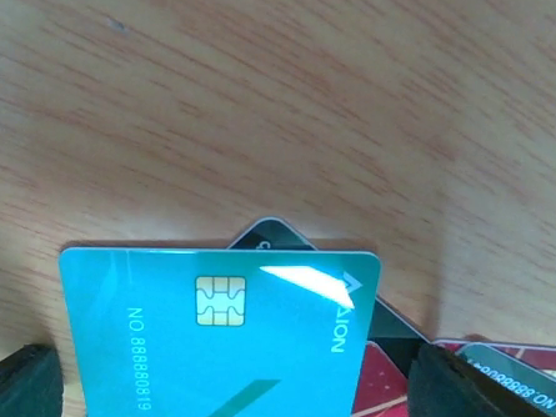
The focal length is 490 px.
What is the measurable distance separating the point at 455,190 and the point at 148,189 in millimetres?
48

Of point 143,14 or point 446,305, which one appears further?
point 446,305

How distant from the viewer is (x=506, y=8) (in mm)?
65

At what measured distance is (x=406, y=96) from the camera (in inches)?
2.75

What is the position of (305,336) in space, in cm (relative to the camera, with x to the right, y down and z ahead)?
(0.5, 2.3, 9.1)

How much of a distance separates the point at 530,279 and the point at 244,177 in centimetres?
5.5

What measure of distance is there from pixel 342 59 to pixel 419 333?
56mm

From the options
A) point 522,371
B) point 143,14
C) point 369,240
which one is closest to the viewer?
point 143,14

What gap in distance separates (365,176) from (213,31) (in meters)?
0.031

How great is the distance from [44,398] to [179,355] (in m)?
0.029

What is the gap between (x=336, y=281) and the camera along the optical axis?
0.085 metres

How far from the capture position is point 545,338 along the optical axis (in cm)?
10.0

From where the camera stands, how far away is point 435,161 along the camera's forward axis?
0.076 metres

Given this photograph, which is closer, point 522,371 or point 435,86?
point 435,86

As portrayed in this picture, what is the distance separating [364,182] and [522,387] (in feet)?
0.207

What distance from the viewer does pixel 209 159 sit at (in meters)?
0.072

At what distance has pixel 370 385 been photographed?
10.1 centimetres

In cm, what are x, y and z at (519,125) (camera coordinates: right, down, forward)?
(3.5, -1.2, 7.4)

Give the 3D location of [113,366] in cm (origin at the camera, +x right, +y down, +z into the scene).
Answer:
(-3.1, 3.0, 9.1)

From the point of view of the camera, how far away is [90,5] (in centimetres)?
5.9

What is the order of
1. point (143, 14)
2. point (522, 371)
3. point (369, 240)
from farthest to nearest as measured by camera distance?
1. point (522, 371)
2. point (369, 240)
3. point (143, 14)

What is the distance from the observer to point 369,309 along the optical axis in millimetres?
90

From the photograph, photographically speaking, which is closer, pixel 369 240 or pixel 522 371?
pixel 369 240
